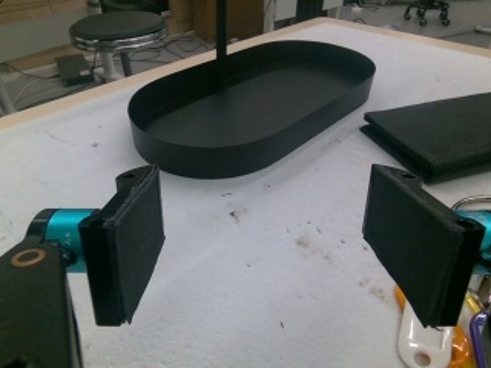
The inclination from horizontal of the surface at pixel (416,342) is 2°.
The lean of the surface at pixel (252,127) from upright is 89°.
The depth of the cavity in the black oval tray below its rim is 0.03 m.
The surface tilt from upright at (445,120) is 88°.
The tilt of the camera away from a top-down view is 51°.
